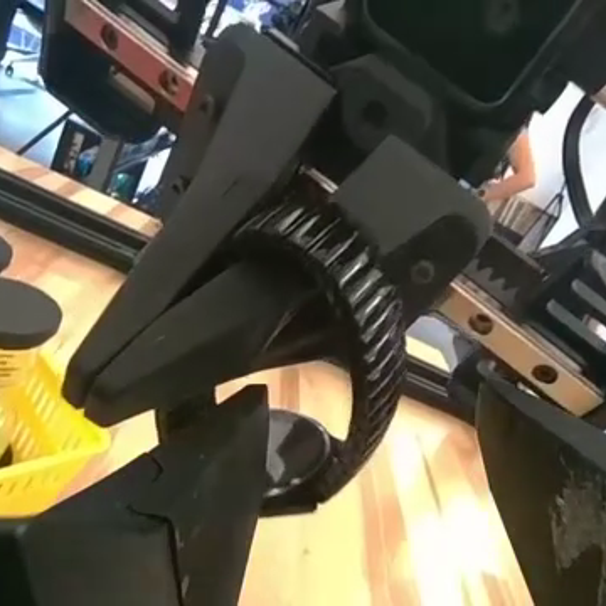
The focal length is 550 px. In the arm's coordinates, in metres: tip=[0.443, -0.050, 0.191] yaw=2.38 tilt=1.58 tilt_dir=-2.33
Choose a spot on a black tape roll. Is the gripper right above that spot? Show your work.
Black tape roll: pixel (361, 335)
Going straight down, the gripper lands at: (380, 403)
Offset right in the picture ≈ -0.011 m
Offset up in the picture ≈ -0.003 m
Picture right, in the arm's axes = (cos(yaw), sin(yaw)) = (cos(2.38), sin(2.38)) = (-0.724, 0.690)
Picture up, in the arm's axes = (-sin(yaw), cos(yaw)) = (-0.690, -0.724)
Move = offset right * picture right + offset up * picture up = -0.011 * (-0.724, 0.690) + (-0.003) * (-0.690, -0.724) = (0.010, -0.005) m
New position = tip + move = (0.443, -0.050) + (0.010, -0.005) = (0.453, -0.055) m
Distance to move = sqrt(0.010^2 + (-0.005)^2) = 0.011 m
Lined up (within 0.02 m)? 0.011 < 0.02, so yes
